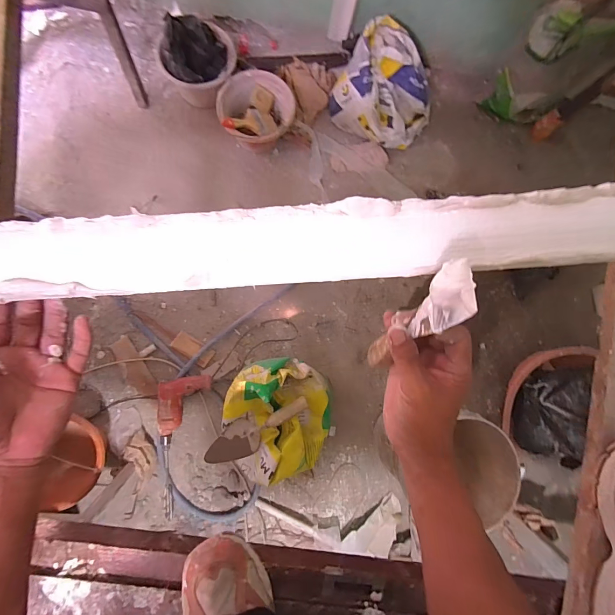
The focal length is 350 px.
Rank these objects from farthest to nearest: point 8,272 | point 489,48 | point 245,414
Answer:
point 489,48, point 245,414, point 8,272

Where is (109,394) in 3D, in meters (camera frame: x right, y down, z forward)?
(-0.657, 0.288, 1.173)

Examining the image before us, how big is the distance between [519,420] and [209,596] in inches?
48.65

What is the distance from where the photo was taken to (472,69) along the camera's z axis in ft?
4.62

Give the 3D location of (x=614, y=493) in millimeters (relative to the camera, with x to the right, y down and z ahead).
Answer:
(416, 252, 481)

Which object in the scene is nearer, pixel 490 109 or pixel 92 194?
pixel 92 194

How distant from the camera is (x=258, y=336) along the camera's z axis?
125.4 cm

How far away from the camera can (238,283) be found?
1.030 ft

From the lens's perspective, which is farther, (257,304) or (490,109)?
(490,109)

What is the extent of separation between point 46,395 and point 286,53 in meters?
1.51

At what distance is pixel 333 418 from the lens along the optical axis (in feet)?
4.18

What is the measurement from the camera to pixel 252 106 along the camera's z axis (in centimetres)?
123.6

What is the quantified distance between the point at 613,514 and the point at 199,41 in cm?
146.1

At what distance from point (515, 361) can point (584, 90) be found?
103.6 cm

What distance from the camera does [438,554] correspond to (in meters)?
0.32

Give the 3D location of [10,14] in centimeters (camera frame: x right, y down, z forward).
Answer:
(-37.7, -37.2, 45.1)

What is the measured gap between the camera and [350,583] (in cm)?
50.3

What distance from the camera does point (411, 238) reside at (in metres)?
0.32

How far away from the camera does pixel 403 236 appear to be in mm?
320

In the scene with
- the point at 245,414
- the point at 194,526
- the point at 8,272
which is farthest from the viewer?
the point at 194,526

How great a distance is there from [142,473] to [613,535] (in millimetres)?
1110

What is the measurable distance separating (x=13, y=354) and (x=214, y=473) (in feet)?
3.21

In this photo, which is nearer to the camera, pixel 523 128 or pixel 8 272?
pixel 8 272
